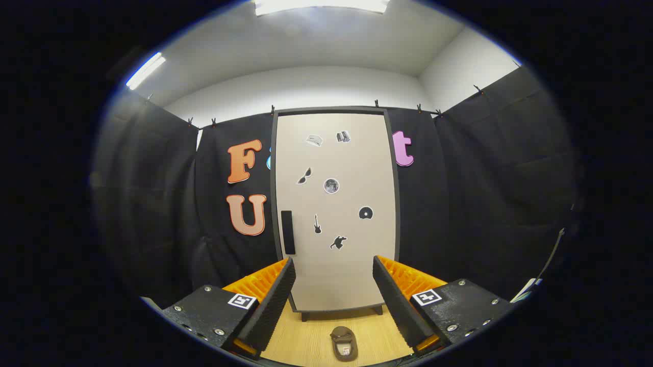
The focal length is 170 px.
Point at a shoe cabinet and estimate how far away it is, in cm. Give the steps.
Location: (337, 265)
Opposite edges: (277, 212), (399, 207)
Size in pixels = sqrt((399 - 277)^2 + (212 - 207)^2) = 122 px
True size ≈ 34.0 cm
Distance = focal length * true size / size in pixels = 170 * 34.0 / 122 = 47.4 cm
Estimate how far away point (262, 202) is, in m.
0.957
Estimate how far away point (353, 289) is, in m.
0.433
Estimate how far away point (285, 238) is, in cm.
42.2
